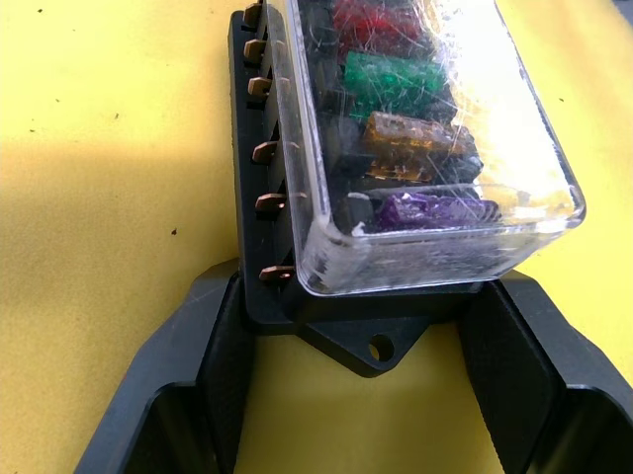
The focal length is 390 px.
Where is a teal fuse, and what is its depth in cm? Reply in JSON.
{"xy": [388, 84], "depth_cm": 7.5}
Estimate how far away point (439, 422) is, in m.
0.087
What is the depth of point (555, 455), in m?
0.062
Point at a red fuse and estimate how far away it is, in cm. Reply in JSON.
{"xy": [379, 29], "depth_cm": 8.2}
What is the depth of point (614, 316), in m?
0.107
